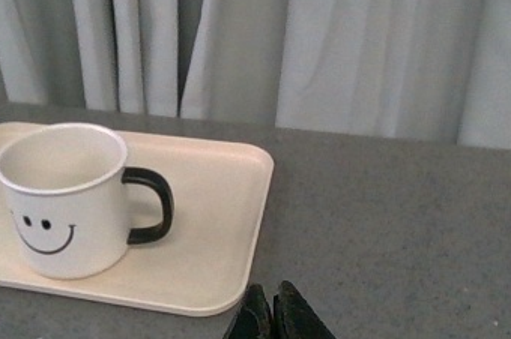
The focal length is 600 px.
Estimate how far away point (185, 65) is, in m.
0.65
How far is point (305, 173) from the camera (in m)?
0.58
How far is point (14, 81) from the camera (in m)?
0.70
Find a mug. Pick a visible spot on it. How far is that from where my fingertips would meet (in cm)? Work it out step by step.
Where the fingertips would meet: at (269, 301), depth ≈ 10.0 cm
Mug: at (63, 174), depth ≈ 47.6 cm
Forward = object depth - fingertip depth = 47.6 - 10.0 = 37.6 cm
Right of the fingertips ≈ -13.4 cm
Down from the fingertips ≈ -1.7 cm
Straight-line distance = sqrt(forward^2 + right^2 + down^2) = sqrt(37.6^2 + (-13.4)^2 + (-1.7)^2) = 40.0 cm
